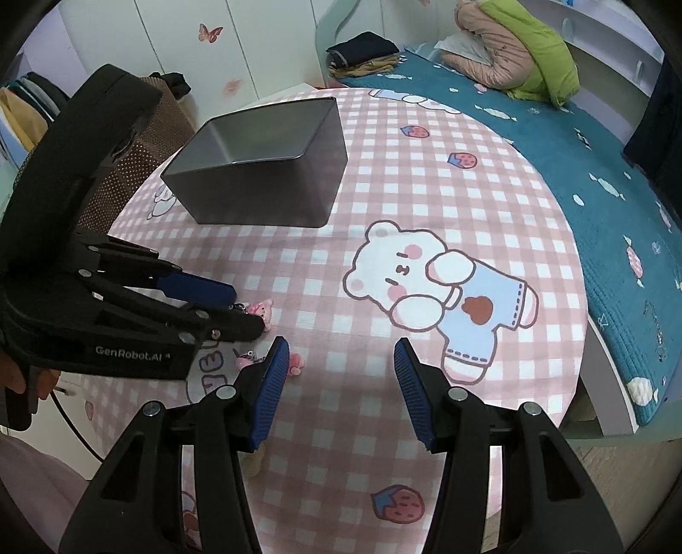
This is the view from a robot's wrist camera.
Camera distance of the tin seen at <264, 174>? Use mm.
Around 161 millimetres
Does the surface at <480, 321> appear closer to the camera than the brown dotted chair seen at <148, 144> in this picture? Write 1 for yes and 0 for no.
1
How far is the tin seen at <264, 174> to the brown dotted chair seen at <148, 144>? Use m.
Around 0.665 metres
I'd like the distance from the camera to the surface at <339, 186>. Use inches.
Around 8.7 inches
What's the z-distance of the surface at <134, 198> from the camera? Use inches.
Around 12.1 inches
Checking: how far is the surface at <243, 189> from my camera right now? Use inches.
Around 7.0 inches
